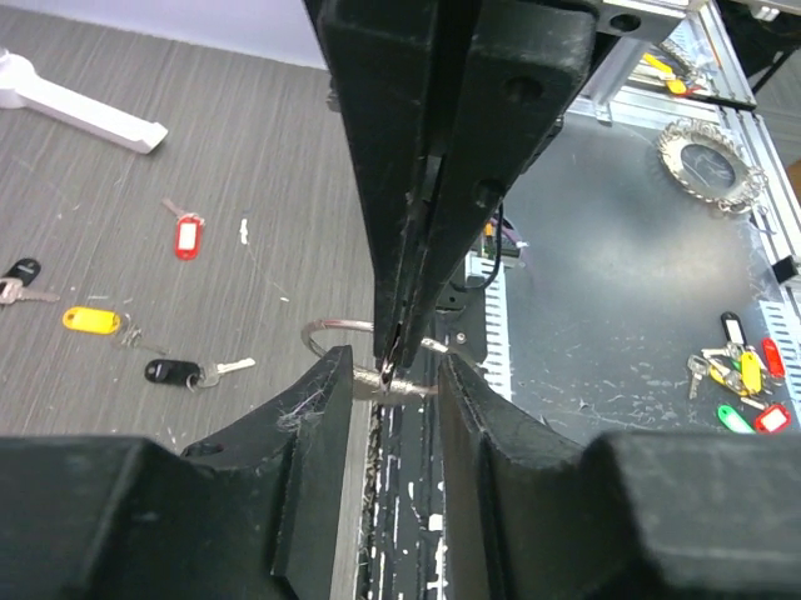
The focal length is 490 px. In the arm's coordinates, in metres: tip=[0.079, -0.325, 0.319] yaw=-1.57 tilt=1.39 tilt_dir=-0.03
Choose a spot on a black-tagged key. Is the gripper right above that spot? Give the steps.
Black-tagged key: pixel (168, 371)
Spot straight below the gripper: (337, 495)
Error right in the picture ≈ -0.157 m
Error up in the picture ≈ 0.097 m
Picture right, in the arm's axes = (cos(yaw), sin(yaw)) = (cos(-1.57), sin(-1.57)) = (0.001, -1.000)
Picture up, in the arm's axes = (-sin(yaw), cos(yaw)) = (1.000, 0.001)
Move = error right × picture right + error up × picture up = -0.157 × (0.001, -1.000) + 0.097 × (1.000, 0.001) = (0.097, 0.157) m
Goal = tip + move = (0.079, -0.325) + (0.097, 0.157) = (0.176, -0.168) m
Length of the move = √(0.097² + 0.157²) = 0.185 m
Lined up (within 0.02 m)? 0.185 ≥ 0.02, so no
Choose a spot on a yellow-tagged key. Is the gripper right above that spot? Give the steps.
Yellow-tagged key: pixel (84, 319)
Spot straight below the gripper: (337, 495)
Error right in the picture ≈ -0.239 m
Error up in the picture ≈ 0.142 m
Picture right, in the arm's axes = (cos(yaw), sin(yaw)) = (cos(-1.57), sin(-1.57)) = (0.001, -1.000)
Picture up, in the arm's axes = (-sin(yaw), cos(yaw)) = (1.000, 0.001)
Move = error right × picture right + error up × picture up = -0.239 × (0.001, -1.000) + 0.142 × (1.000, 0.001) = (0.142, 0.239) m
Goal = tip + move = (0.079, -0.325) + (0.142, 0.239) = (0.221, -0.086) m
Length of the move = √(0.142² + 0.239²) = 0.278 m
Lined up (within 0.02 m)? 0.278 ≥ 0.02, so no
